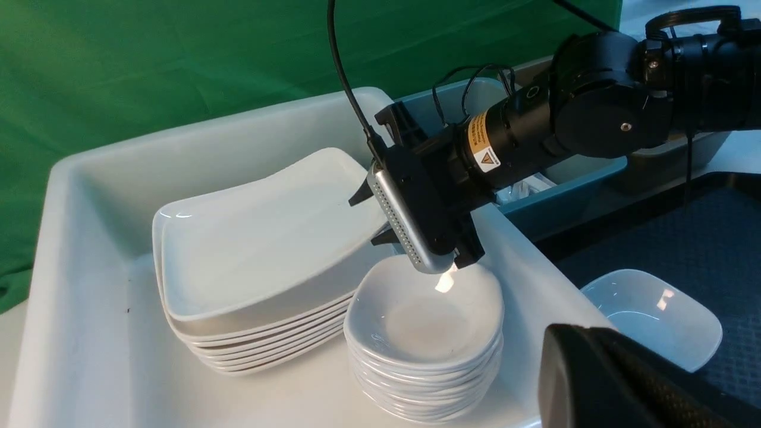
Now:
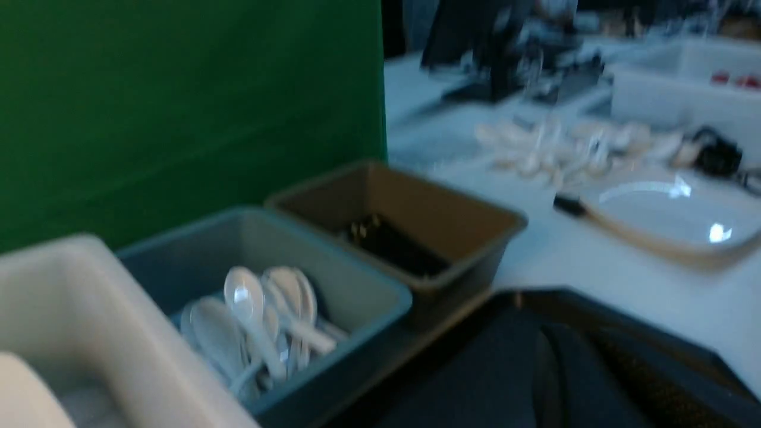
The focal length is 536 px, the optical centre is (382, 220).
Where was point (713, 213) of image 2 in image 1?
out of view
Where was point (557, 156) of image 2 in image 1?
out of view
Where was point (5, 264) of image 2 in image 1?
[325, 98]
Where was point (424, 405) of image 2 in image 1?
[620, 250]
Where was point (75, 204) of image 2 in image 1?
[364, 59]
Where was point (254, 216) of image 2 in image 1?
[490, 82]
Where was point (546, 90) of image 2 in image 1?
out of view
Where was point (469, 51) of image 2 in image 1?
out of view
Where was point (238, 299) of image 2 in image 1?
hidden
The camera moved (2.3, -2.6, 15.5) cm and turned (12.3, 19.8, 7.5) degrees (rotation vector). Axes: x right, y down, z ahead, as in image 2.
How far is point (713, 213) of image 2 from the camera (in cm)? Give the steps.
In image 1: out of view, so can't triangulate
Depth by eye ≈ 88.6 cm
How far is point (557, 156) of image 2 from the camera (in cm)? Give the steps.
In image 1: out of view, so can't triangulate
Depth by eye ≈ 110.8 cm
